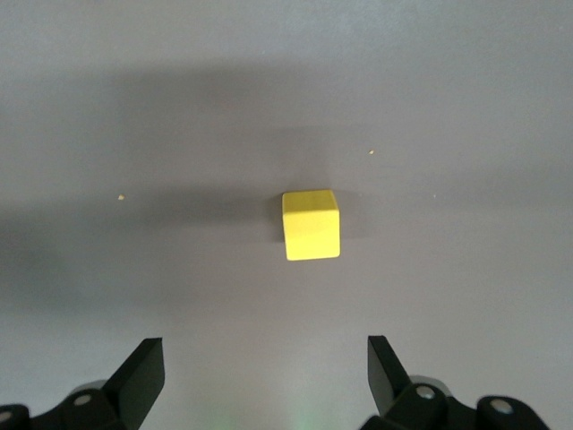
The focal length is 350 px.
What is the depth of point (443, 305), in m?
0.407
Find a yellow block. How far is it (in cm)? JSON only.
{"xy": [311, 215], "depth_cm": 30.1}
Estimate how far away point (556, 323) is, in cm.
42.2
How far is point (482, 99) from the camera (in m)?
0.305
